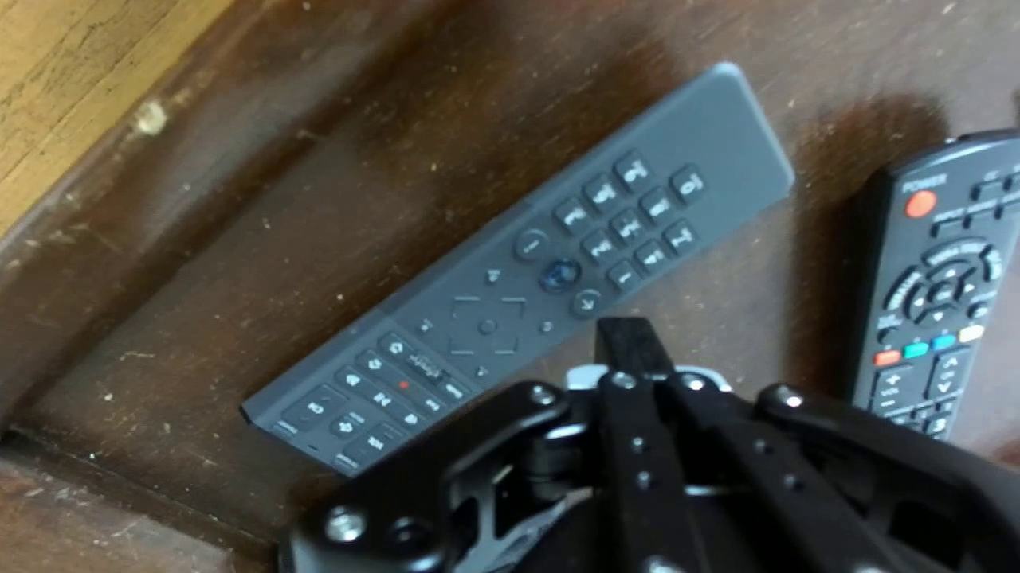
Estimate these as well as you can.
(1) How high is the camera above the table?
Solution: about 15.6 cm
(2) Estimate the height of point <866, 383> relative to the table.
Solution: about 2.4 cm
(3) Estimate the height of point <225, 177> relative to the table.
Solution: about 1.8 cm
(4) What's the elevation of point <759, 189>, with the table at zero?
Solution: about 2.7 cm
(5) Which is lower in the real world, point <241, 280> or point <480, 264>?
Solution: point <241, 280>
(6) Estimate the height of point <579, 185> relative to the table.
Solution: about 2.3 cm
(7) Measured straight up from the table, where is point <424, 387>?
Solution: about 2.0 cm
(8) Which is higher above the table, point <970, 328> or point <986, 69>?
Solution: point <970, 328>
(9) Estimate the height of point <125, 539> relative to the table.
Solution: about 1.6 cm
